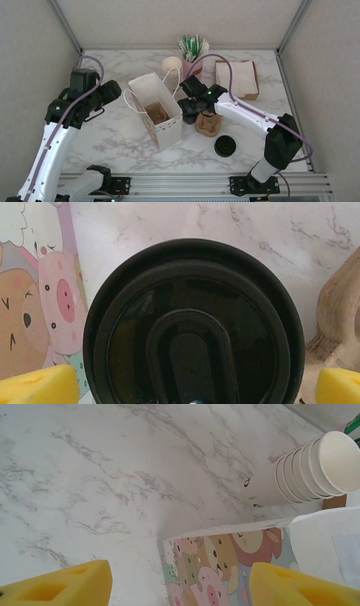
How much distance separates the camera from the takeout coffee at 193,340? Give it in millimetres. ~102 mm.
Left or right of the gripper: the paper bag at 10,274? Left.
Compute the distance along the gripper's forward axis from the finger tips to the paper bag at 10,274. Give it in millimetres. ~59 mm.
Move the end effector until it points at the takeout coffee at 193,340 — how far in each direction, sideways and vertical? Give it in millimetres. Left: 1 mm and up: 5 mm.
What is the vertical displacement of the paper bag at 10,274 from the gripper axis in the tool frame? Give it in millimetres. Up: 8 mm.
